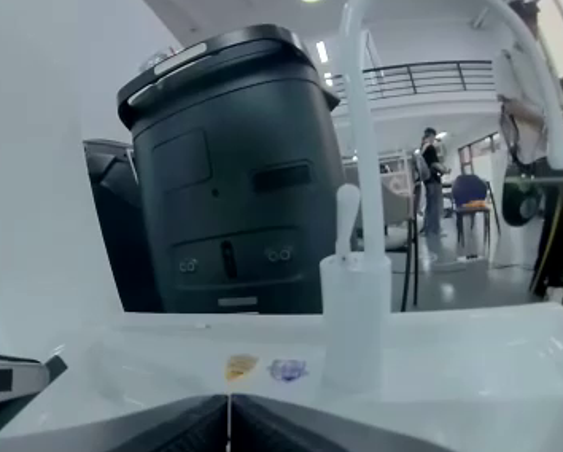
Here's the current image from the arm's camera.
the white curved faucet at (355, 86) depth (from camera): 164mm
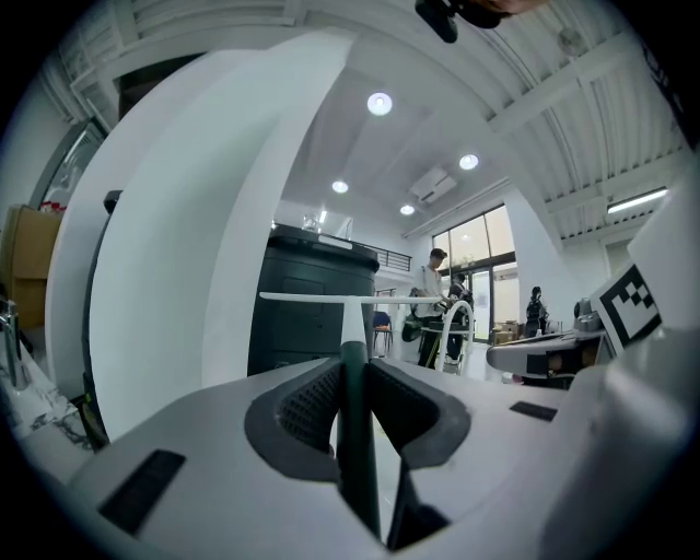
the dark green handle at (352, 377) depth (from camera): 101mm
